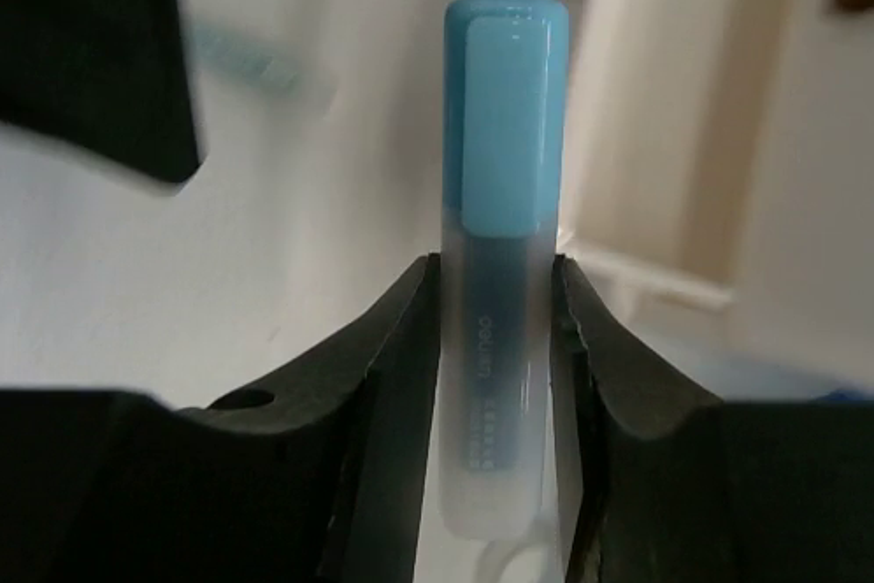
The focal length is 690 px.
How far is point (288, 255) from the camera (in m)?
0.34
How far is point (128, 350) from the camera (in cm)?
30.5
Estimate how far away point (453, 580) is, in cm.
37.0
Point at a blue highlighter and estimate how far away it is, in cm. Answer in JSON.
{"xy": [504, 37], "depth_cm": 12.1}
